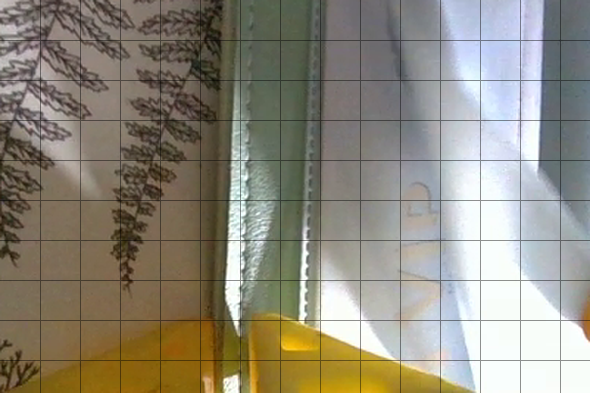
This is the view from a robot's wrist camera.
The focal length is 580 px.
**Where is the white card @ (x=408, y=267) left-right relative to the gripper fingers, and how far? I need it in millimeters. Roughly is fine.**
right by 34 mm

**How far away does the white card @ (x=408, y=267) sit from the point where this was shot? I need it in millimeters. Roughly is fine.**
108 mm

